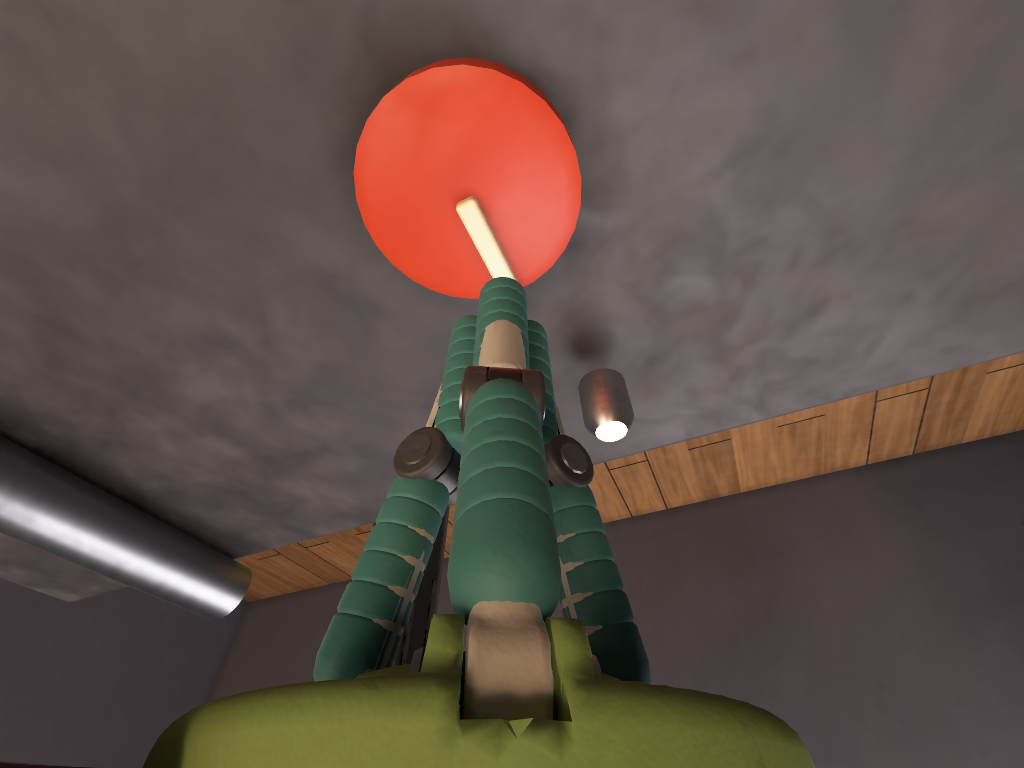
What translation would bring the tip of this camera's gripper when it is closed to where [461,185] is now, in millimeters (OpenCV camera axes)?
(-16, -65, 43)

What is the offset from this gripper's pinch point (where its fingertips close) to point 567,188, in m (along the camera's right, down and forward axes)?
(0.025, -0.065, 0.044)

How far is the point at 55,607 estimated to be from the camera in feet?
5.558

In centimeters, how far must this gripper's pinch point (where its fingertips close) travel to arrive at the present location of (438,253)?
8.2

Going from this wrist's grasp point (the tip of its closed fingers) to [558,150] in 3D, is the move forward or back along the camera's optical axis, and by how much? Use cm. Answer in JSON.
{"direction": "forward", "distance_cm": 3.5}

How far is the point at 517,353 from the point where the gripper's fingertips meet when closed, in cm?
3.3

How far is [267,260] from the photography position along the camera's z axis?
0.219m

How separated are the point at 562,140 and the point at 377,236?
85 mm

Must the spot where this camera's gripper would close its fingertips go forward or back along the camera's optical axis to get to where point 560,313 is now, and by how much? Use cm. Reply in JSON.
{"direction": "forward", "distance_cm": 10.9}

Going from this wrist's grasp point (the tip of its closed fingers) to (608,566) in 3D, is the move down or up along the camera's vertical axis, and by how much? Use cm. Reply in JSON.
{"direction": "down", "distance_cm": 5.0}

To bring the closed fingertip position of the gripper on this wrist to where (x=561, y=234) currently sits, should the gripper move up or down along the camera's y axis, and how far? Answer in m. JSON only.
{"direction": "up", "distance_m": 0.051}

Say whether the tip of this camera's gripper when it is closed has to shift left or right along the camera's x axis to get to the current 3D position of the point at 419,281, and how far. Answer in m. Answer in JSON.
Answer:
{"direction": "left", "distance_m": 0.039}

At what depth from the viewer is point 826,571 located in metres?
1.403

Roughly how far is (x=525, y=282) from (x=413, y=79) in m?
0.088

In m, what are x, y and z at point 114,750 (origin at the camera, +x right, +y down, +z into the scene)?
(-1.546, 1.425, 1.723)

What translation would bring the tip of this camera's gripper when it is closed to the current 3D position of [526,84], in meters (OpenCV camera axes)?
(0.009, -0.094, 0.027)

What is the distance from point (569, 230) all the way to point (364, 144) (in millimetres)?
86

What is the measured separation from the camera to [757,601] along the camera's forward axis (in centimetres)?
142.6

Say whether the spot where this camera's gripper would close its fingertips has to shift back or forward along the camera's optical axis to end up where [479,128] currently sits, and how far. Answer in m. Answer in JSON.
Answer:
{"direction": "forward", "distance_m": 0.030}

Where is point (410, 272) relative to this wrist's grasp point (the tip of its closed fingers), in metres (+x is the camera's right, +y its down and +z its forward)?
(-0.042, -0.038, 0.070)
